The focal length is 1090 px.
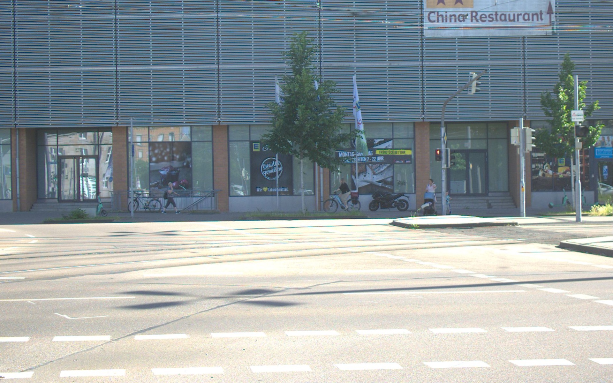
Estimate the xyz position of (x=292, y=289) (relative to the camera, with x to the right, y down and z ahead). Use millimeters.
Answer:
(-158, 1311, 14260)

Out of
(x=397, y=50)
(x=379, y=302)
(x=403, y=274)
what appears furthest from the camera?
(x=397, y=50)

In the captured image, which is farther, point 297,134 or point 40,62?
point 40,62

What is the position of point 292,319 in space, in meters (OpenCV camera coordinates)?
(-0.12, 1.33, 11.04)

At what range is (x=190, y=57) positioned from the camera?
57.5 metres

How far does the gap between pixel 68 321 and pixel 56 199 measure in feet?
167

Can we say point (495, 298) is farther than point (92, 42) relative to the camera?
No

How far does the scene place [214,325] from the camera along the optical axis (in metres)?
10.7

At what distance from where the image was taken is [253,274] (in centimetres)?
1606

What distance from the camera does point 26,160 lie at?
5819 cm

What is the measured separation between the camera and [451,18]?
188 feet

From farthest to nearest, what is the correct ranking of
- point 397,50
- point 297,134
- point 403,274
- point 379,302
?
point 397,50, point 297,134, point 403,274, point 379,302

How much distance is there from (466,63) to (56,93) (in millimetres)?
21634

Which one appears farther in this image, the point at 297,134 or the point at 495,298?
the point at 297,134

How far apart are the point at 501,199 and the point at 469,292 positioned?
45.8 meters

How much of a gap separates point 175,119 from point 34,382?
5012 cm

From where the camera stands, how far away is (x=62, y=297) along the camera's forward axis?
1323cm

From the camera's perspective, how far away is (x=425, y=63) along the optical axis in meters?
57.4

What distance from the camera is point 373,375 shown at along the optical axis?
26.9ft

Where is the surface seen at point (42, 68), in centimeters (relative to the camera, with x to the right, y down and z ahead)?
(-1382, -623, 5766)

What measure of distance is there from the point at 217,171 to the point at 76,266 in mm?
40295

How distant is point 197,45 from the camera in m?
57.6

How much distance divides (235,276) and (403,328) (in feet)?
18.9
